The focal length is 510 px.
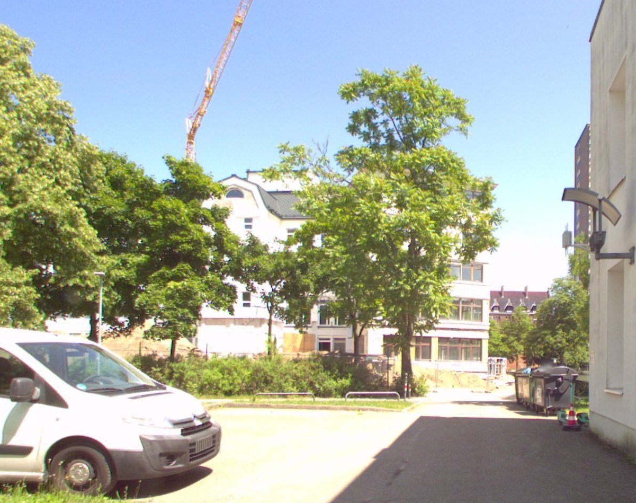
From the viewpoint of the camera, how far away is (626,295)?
7.58m

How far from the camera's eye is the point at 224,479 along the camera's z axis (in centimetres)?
668

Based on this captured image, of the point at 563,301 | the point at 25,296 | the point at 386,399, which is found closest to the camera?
the point at 25,296

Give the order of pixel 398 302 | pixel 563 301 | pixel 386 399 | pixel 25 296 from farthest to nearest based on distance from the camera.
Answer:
pixel 563 301
pixel 398 302
pixel 386 399
pixel 25 296

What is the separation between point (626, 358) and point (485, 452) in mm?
2789

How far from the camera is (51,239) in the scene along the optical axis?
23.0 m

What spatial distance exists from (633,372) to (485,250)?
18180mm

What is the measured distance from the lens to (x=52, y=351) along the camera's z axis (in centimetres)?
801

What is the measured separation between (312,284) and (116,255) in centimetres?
853

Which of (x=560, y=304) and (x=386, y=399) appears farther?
(x=560, y=304)

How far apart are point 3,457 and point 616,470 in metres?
7.32

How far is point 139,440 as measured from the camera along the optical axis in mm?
5978

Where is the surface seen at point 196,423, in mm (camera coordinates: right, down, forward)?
(-1465, 2123, 6654)

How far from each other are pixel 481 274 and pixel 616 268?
4665 centimetres

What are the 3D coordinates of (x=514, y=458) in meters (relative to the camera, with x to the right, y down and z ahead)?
(2.97, 3.08, 7.07)

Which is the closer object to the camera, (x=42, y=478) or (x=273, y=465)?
(x=42, y=478)

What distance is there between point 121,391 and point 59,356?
2027 millimetres

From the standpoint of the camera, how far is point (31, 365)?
6.35 metres

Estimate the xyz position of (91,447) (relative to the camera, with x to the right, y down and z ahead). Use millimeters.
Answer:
(-2364, 2113, 5980)

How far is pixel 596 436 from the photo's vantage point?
29.1 ft

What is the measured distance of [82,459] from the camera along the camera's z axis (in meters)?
6.05

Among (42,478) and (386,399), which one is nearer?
(42,478)

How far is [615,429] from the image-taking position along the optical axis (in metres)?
7.80
